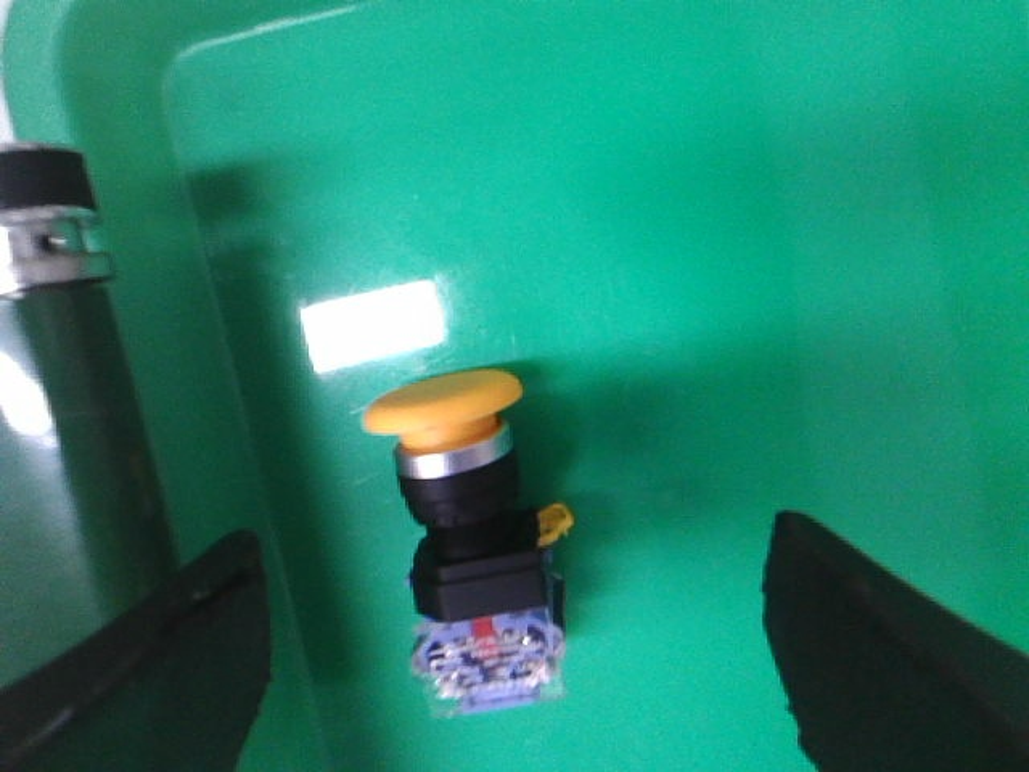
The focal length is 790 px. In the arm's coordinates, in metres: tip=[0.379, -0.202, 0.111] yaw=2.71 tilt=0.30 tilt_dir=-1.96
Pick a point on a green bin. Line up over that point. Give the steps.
Green bin: at (676, 242)
Spot straight below the gripper: (530, 466)
Gap right in the image ≈ 0.039 m
Gap up in the image ≈ 0.057 m
Image right, in the arm's axes = (cos(yaw), sin(yaw)) = (cos(2.71), sin(2.71)) = (-0.908, 0.418)
Image up, in the arm's axes = (-sin(yaw), cos(yaw)) = (-0.418, -0.908)
Move = gap right × image right + gap up × image up = 0.039 × (-0.908, 0.418) + 0.057 × (-0.418, -0.908) = (-0.059, -0.035) m
Goal = tip + move = (0.379, -0.202) + (-0.059, -0.035) = (0.320, -0.237) m
Distance to move = √((-0.059)² + (-0.035)²) = 0.069 m
Lined up before moving (within 0.02 m)? 0.069 ≥ 0.02, so no
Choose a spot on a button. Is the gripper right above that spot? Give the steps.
Button: at (463, 515)
Spot straight below the gripper: (530, 466)
Gap right in the image ≈ -0.015 m
Gap up in the image ≈ -0.006 m
Image right, in the arm's axes = (cos(yaw), sin(yaw)) = (cos(2.71), sin(2.71)) = (-0.908, 0.418)
Image up, in the arm's axes = (-sin(yaw), cos(yaw)) = (-0.418, -0.908)
Move = gap right × image right + gap up × image up = -0.015 × (-0.908, 0.418) + (-0.006) × (-0.418, -0.908) = (0.016, -0.001) m
Goal = tip + move = (0.379, -0.202) + (0.016, -0.001) = (0.395, -0.203) m
Distance to move = √(0.016² + (-0.001)²) = 0.016 m
Lined up (within 0.02 m)? 0.016 < 0.02, so yes
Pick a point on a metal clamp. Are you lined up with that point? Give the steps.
Metal clamp: at (58, 254)
Spot straight below the gripper: (530, 466)
Gap right in the image ≈ -0.085 m
Gap up in the image ≈ 0.052 m
Image right, in the arm's axes = (cos(yaw), sin(yaw)) = (cos(2.71), sin(2.71)) = (-0.908, 0.418)
Image up, in the arm's axes = (-sin(yaw), cos(yaw)) = (-0.418, -0.908)
Move = gap right × image right + gap up × image up = -0.085 × (-0.908, 0.418) + 0.052 × (-0.418, -0.908) = (0.055, -0.083) m
Goal = tip + move = (0.379, -0.202) + (0.055, -0.083) = (0.434, -0.285) m
Distance to move = √(0.055² + (-0.083)²) = 0.100 m
Lined up (within 0.02 m)? 0.100 ≥ 0.02, so no
